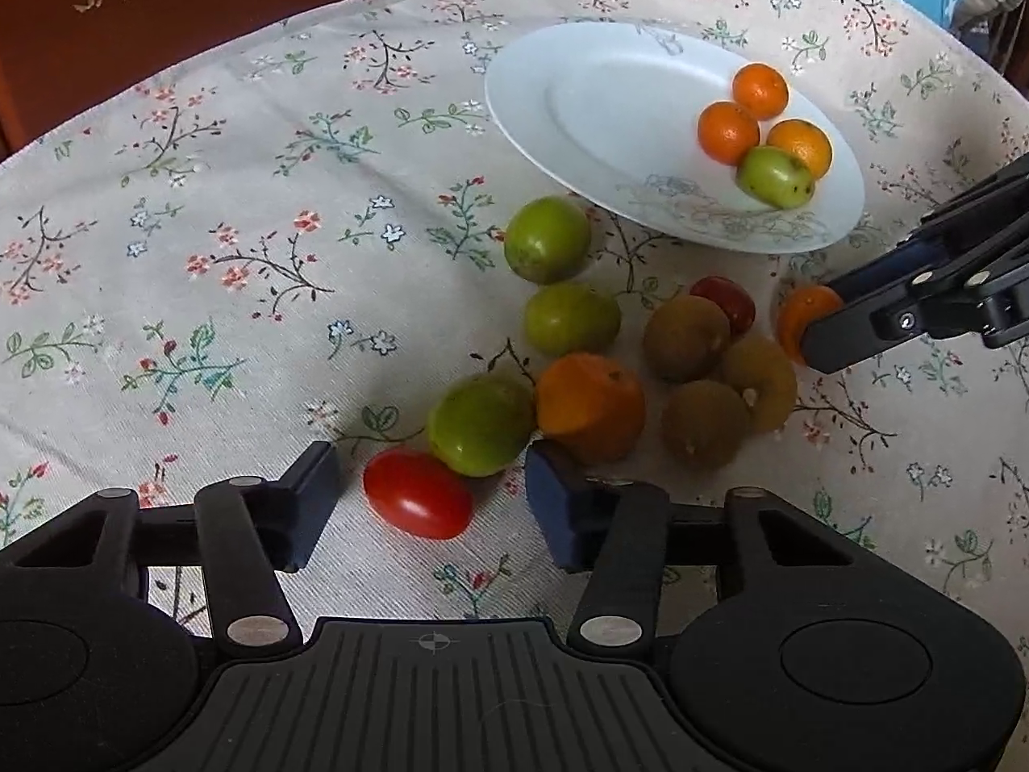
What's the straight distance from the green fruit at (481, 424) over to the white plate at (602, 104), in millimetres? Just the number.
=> 209
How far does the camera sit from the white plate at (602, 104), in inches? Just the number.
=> 11.5
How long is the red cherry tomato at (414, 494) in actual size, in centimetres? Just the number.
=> 3.0
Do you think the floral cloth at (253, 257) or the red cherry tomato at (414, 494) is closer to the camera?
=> red cherry tomato
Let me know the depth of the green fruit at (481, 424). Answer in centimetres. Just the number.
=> 15.2
